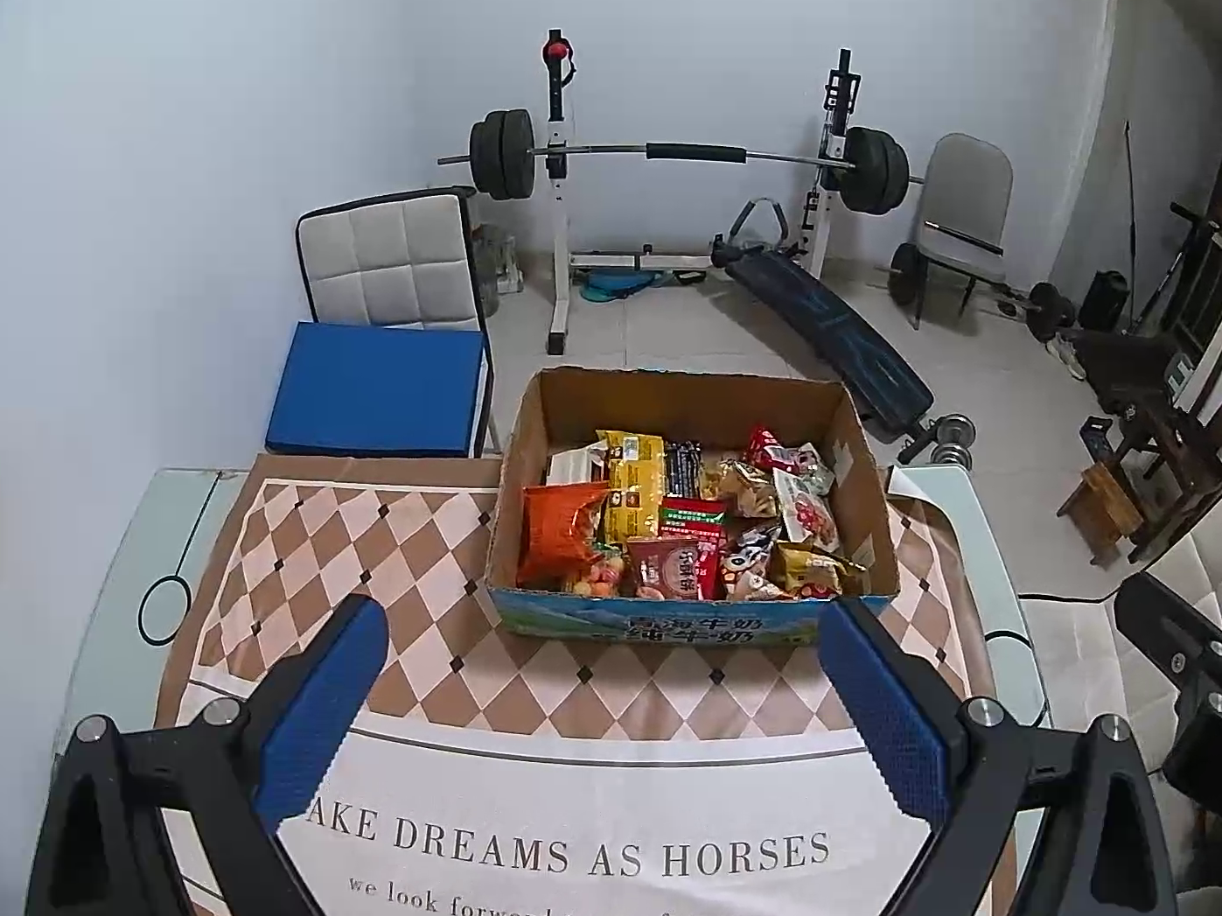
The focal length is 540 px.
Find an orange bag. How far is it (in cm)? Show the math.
Position in the image: (562, 526)
Endpoints: (558, 577), (566, 485)
Span in the image = sqrt((566 - 558)^2 + (577 - 485)^2) = 92 px
Physical span ≈ 8.4 cm
Depth = focal length * physical span / span in the image = 540 * 8.4 / 92 = 49.3 cm
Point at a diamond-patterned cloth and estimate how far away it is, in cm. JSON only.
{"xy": [387, 548], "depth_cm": 54.2}
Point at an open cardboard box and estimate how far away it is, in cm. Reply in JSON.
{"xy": [863, 495], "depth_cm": 47.2}
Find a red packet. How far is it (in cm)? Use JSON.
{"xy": [675, 569], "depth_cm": 46.9}
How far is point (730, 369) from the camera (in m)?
1.844
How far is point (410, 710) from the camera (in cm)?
42.3
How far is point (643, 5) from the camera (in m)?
1.411
